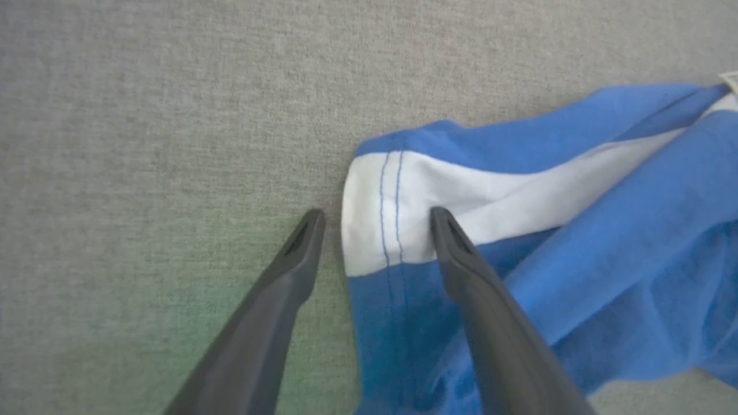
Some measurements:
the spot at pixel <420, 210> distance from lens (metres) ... 0.104
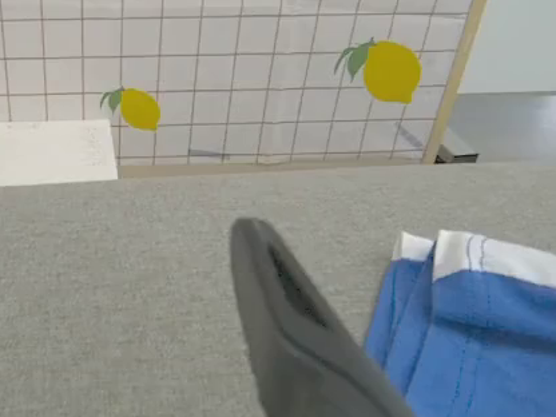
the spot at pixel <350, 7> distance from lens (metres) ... 0.866
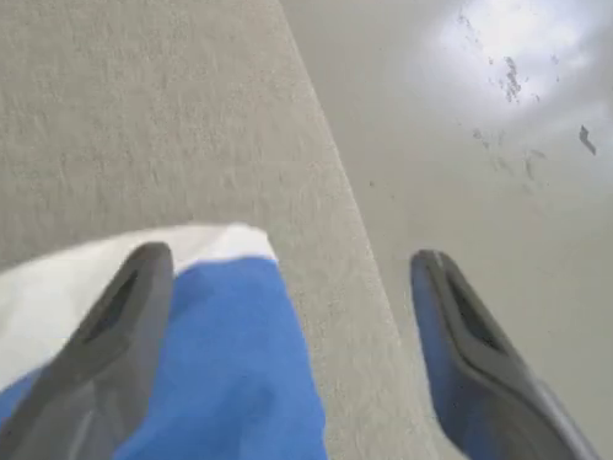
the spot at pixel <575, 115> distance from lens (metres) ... 1.346
